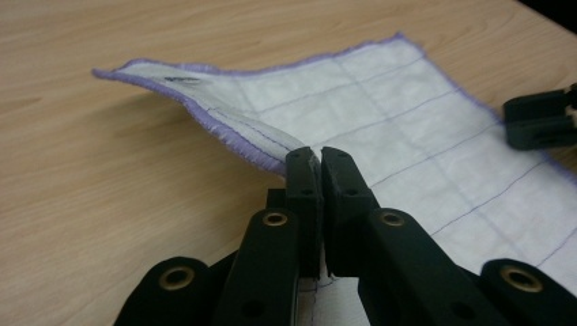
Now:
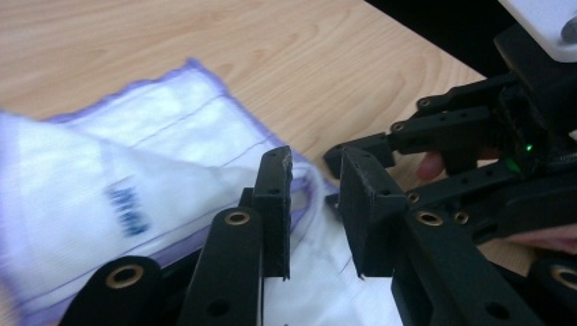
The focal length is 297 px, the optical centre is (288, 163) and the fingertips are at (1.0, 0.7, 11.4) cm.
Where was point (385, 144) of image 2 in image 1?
[564, 97]
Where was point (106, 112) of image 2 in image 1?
[351, 56]
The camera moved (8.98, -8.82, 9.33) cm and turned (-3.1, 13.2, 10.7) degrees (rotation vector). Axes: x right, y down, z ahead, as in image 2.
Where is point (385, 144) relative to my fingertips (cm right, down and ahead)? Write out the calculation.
Same point in image 1: (564, 97)
Lens distortion: small
Corrected for the turn = (564, 97) rotated by (3.1, -13.2, -10.7) degrees = (446, 54)
Disparity in y = 54 - 144 = -90 px
Pixels from centre = 54 - 163 = -109 px
Depth = (focal length · move down - pixels from centre · move ahead) / disparity = (297 · (-8.82) - (-109) · 9.33) / (-90) = (-2619.54 - (-1016.97)) / (-90) = -1602.57 / (-90) = 17.8 cm
Right of the camera = (x - centre x) · depth / focal length = (385 - 288) · 17.8 / 297 = 5.8 cm
Down from the camera = (y - centre y) · depth / focal length = (144 - 163) · 17.8 / 297 = -1.1 cm
Offset = (right, down, depth) - fingertips = (5.8, -1.1, 17.8) - (1.0, 0.7, 11.4) = (4.8, -1.8, 6.4) cm
Between the fingers? no
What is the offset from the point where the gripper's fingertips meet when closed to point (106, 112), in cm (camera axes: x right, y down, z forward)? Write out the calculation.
Same point in image 1: (351, 56)
Lens distortion: small
Corrected for the turn = (351, 56) rotated by (3.1, -13.2, -10.7) degrees = (260, 36)
Disparity in x = 260 - 106 = 154 px
Pixels from centre = 260 - 288 = -28 px
Depth = (focal length · move right - pixels from centre · move ahead) / disparity = (297 · 8.98 - (-28) · 9.33) / 154 = (2667.06 - (-261.24)) / 154 = 2928.3 / 154 = 19.0 cm
Right of the camera ≈ -11.8 cm
Down from the camera ≈ -3.3 cm
Offset = (right, down, depth) - fingertips = (-11.8, -3.3, 19.0) - (1.0, 0.7, 11.4) = (-12.8, -4.0, 7.6) cm
Between the fingers? no
